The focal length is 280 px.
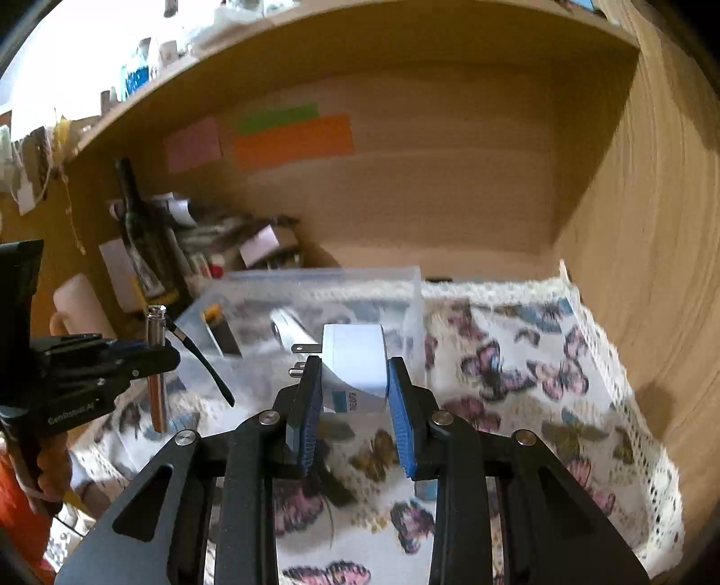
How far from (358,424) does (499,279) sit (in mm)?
332

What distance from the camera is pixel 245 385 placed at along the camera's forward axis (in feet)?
0.89

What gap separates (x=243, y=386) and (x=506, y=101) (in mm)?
494

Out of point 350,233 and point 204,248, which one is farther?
point 350,233

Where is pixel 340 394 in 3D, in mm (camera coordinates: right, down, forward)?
(-5, 40, 113)

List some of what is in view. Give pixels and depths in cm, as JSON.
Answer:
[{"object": "butterfly-print cloth", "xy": [518, 383], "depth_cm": 22.8}, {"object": "cylinder", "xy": [157, 401], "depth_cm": 15.8}, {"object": "white plug adapter", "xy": [356, 360], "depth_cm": 11.7}]

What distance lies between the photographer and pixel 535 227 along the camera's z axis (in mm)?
356

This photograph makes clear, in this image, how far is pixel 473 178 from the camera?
1.140ft

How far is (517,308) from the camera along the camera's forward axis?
32.3 centimetres

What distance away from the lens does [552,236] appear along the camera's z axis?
1.147 feet

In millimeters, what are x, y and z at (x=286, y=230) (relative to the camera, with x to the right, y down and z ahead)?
(-107, -111, 433)

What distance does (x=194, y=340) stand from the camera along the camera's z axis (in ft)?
0.93

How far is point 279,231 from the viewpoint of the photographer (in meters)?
0.41

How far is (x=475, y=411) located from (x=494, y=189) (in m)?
0.31

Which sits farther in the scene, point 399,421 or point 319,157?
point 319,157

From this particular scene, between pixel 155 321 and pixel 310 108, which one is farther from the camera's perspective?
pixel 310 108

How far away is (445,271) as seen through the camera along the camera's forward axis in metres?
0.43

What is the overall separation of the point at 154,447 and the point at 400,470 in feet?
0.79
